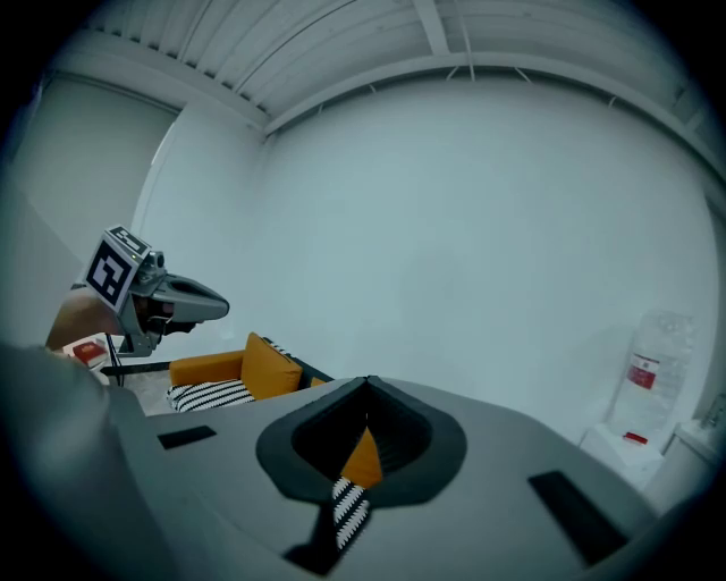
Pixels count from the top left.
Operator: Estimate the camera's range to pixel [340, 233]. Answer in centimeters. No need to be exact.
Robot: In this image, the depth of pixel [340, 233] is roughly 87 cm.
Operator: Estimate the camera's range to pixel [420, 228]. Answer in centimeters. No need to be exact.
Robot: In this image, the depth of pixel [420, 228] is roughly 67 cm.
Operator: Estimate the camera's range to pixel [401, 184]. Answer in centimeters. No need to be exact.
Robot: In this image, the depth of pixel [401, 184] is roughly 72 cm.
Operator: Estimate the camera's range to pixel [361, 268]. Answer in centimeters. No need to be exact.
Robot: In this image, the depth of pixel [361, 268] is roughly 79 cm.
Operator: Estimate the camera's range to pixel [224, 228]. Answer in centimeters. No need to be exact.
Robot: In this image, the depth of pixel [224, 228] is roughly 134 cm.
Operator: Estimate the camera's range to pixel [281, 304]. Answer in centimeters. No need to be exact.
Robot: In this image, the depth of pixel [281, 304] is roughly 106 cm.
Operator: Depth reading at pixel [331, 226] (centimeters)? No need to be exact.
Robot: From the lens, pixel [331, 226] is about 90 cm away.
